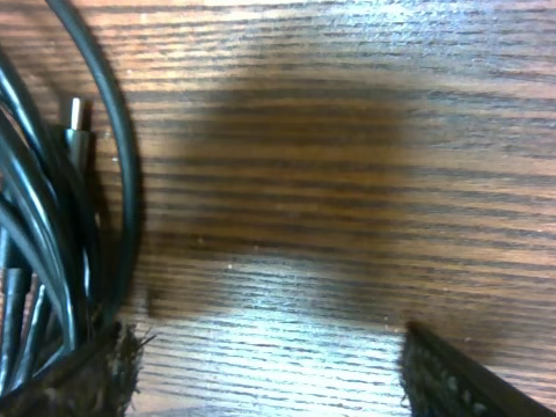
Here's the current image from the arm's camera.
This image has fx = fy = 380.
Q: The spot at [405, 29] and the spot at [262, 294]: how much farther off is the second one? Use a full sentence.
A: Compared with the spot at [405, 29], the spot at [262, 294] is farther from the lens by 0.022 meters.
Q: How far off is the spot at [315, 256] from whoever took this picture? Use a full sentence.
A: In camera coordinates, the spot at [315, 256] has a depth of 0.096 meters.
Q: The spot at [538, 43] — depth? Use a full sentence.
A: Looking through the camera, the spot at [538, 43] is about 0.076 meters away.
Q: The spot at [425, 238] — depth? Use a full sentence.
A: In this image, the depth of the spot at [425, 238] is roughly 0.091 meters.
